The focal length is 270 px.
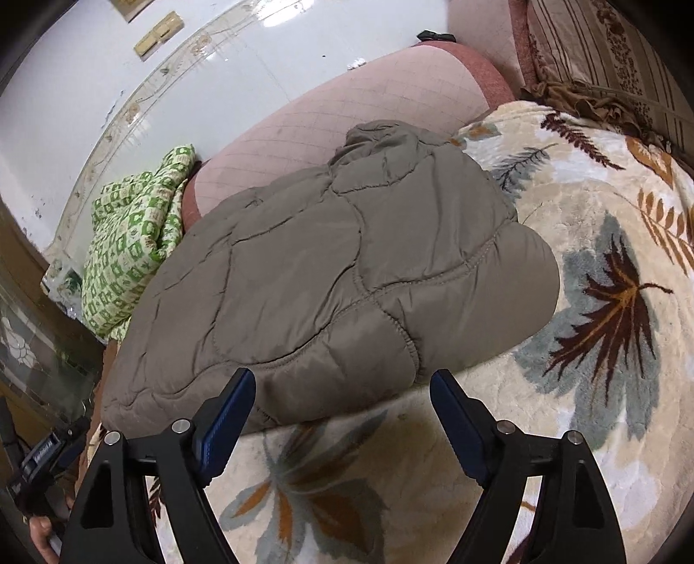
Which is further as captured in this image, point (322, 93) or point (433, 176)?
point (322, 93)

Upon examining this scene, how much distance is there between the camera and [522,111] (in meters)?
0.327

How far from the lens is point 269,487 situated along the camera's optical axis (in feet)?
0.554

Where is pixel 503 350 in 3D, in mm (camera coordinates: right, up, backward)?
(103, -33, -146)

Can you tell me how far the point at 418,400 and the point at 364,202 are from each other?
138 mm

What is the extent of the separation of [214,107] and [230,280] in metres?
0.720

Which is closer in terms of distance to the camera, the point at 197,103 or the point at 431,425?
the point at 431,425

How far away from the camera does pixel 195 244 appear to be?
0.236 m

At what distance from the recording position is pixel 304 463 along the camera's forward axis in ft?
0.570

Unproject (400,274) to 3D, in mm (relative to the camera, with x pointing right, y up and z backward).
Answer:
(26, 11, -119)

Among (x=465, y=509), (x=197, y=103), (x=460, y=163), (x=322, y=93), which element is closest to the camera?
(x=465, y=509)

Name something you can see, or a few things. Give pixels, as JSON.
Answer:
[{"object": "striped cushion", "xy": [607, 52]}]

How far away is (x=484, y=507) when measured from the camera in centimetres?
4.1

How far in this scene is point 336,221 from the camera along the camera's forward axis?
162 mm

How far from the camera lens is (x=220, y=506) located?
167 mm

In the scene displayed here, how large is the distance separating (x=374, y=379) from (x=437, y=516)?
0.313ft

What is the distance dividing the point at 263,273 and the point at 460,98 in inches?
20.31

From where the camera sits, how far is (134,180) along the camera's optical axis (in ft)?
1.977
